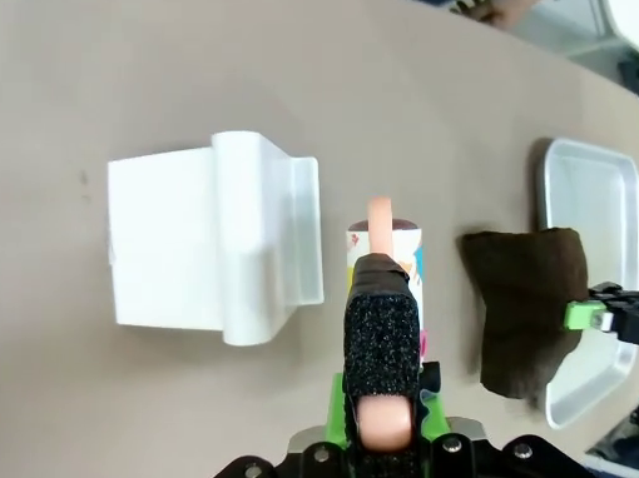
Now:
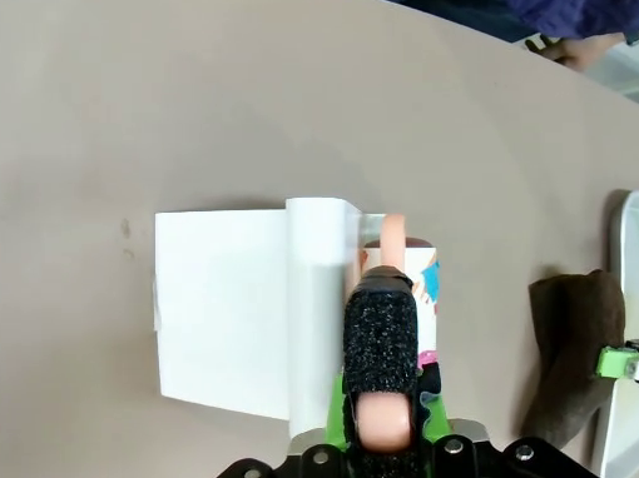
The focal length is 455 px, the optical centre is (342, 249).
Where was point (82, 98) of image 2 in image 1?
[42, 68]
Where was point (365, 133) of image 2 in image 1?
[289, 87]
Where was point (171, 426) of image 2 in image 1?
[127, 355]
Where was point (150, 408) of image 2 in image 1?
[108, 339]
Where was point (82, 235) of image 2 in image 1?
[44, 186]
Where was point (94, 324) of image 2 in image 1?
[57, 264]
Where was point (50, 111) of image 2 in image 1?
[15, 82]
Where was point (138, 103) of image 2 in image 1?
[90, 70]
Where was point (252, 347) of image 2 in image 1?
[192, 269]
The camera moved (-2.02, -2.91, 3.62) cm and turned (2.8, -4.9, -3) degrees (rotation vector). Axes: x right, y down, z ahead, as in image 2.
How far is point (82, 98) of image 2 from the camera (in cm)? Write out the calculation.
Match in image 1: (42, 68)
Lens distortion: too large to triangulate
Depth by eye ≈ 21.8 cm
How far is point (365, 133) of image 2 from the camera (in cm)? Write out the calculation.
Match in image 1: (289, 87)
Lens distortion: too large to triangulate
Depth by eye ≈ 29.7 cm
